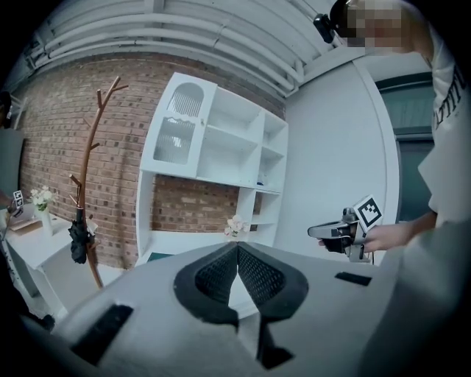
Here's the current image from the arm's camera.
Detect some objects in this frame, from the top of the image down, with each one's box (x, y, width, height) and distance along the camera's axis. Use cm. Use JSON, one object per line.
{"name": "white cabinet", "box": [136, 74, 152, 189], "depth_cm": 56.8}
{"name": "white flower bouquet", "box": [224, 215, 25, 23], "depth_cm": 70.4}

